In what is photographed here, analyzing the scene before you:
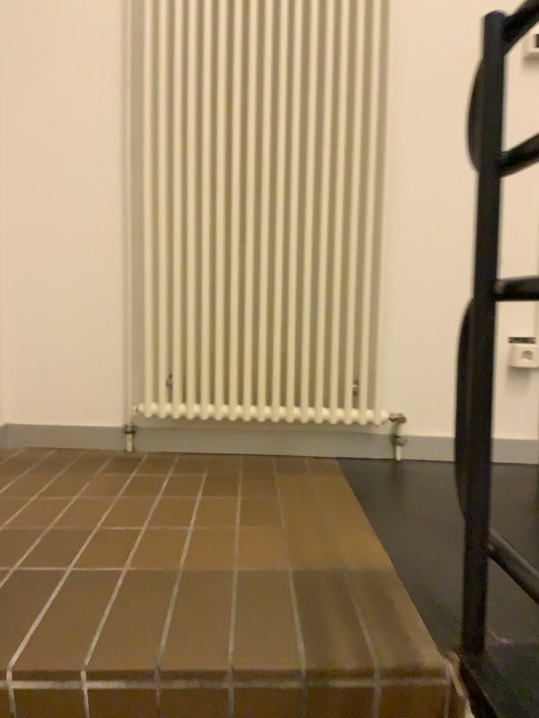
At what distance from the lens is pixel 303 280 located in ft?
6.23

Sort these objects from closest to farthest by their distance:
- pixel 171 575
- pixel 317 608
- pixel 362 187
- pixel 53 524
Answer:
pixel 317 608
pixel 171 575
pixel 53 524
pixel 362 187

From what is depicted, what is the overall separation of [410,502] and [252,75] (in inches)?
53.1

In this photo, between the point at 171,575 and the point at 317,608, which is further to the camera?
the point at 171,575

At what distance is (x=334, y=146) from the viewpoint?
73.1 inches

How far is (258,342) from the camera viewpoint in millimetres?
1952

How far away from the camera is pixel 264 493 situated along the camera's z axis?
5.23 feet

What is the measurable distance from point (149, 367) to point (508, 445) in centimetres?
116

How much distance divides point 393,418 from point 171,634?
3.65 ft

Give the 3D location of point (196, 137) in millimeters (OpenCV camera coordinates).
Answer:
(-225, -671, 1892)

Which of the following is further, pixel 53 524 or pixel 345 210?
pixel 345 210

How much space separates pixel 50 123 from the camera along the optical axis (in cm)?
199

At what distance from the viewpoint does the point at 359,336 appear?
1892 mm

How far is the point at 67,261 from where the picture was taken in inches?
79.5

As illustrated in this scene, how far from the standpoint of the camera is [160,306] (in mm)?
1937

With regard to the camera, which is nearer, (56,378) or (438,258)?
(438,258)

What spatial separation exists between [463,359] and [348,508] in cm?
61

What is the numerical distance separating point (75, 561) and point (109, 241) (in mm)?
1155

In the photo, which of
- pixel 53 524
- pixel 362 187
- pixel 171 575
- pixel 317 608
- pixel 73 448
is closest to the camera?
pixel 317 608

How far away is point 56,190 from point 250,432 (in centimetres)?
103

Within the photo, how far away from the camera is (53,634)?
0.92m

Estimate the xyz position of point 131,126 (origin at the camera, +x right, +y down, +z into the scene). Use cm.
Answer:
(-44, -72, 194)

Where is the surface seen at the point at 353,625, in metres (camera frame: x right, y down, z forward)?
(0.14, 0.44, 0.96)
